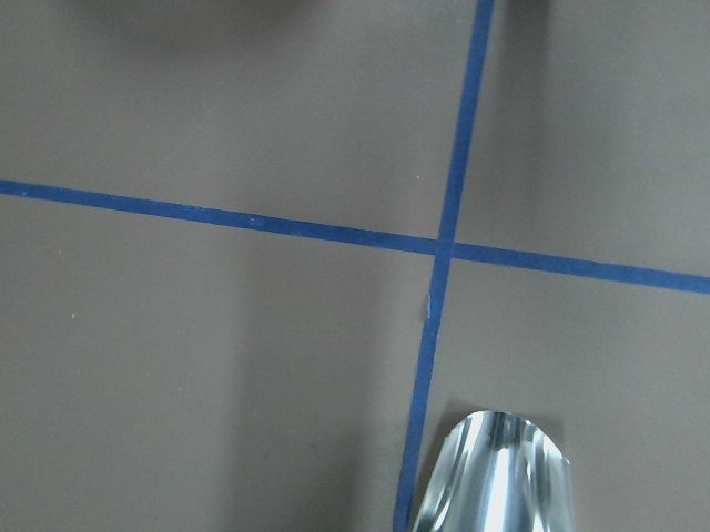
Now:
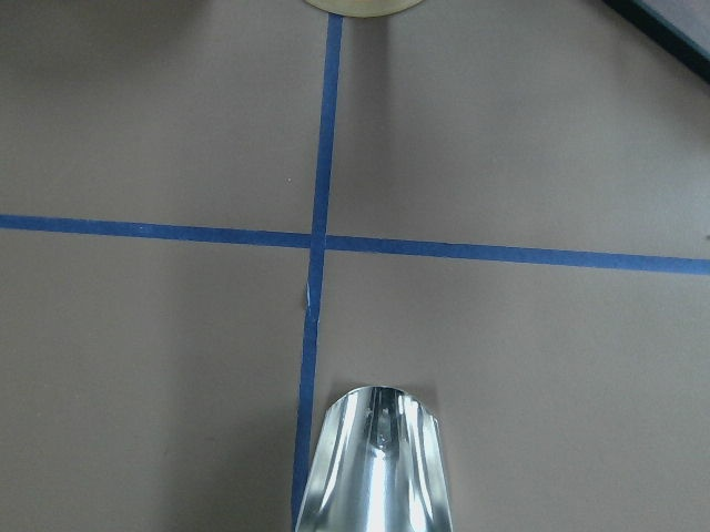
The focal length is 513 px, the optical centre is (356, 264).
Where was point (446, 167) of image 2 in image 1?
[601, 174]
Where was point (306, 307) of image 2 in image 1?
[425, 319]
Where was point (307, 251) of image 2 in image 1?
[432, 258]
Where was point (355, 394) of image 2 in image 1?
[479, 417]
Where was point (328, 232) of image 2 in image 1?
[457, 238]
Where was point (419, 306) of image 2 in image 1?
[554, 330]
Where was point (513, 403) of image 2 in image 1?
[650, 446]
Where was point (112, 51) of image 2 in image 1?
[229, 19]
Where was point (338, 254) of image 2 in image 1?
[466, 264]
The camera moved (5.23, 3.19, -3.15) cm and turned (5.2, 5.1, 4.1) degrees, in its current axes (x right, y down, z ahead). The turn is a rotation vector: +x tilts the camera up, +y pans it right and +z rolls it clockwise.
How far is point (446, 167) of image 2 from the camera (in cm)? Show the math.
Match in image 1: (601, 174)
Lens distortion: small
Corrected for the turn = (601, 174) rotated by (-5.2, -5.1, -4.1) degrees = (539, 209)
Shift in x = 539 - 446 = 93 px
Pixels from centre = 539 - 356 = 183 px
Depth = (focal length × move right - pixels from centre × move ahead) / shift = (513 × 5.23 - 183 × (-3.15)) / 93 = (2682.99 - (-576.45)) / 93 = 3259.44 / 93 = 35.0 cm
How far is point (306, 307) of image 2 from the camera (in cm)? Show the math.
Match in image 1: (425, 319)
Lens distortion: small
Corrected for the turn = (425, 319) rotated by (-5.2, -5.1, -4.1) degrees = (385, 363)
Shift in x = 385 - 306 = 79 px
Pixels from centre = 385 - 356 = 29 px
Depth = (focal length × move right - pixels from centre × move ahead) / shift = (513 × 5.23 - 29 × (-3.15)) / 79 = (2682.99 - (-91.35)) / 79 = 2774.34 / 79 = 35.1 cm
